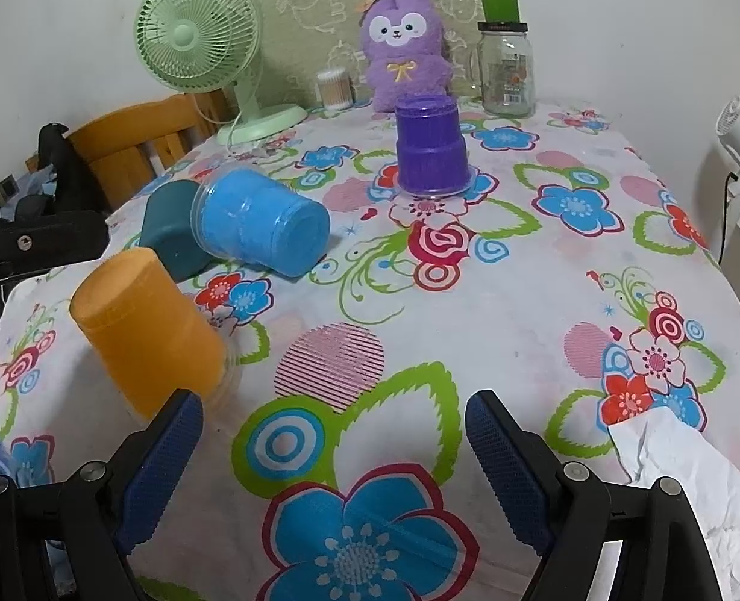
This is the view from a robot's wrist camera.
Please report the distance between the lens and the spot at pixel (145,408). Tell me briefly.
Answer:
That's 15.8 cm.
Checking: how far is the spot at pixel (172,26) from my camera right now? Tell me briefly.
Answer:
Depth: 37.6 cm.
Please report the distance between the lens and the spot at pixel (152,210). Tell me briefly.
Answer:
It's about 27.4 cm away.
